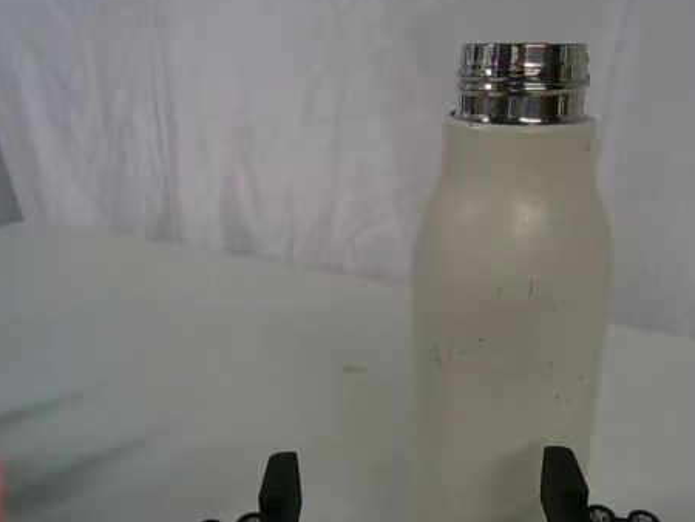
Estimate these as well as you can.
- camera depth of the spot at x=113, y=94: 806 mm.
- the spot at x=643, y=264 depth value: 533 mm.
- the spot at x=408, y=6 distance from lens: 571 mm.
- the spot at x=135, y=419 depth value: 413 mm.
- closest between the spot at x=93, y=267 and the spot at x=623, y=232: The spot at x=623, y=232.
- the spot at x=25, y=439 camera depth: 398 mm.
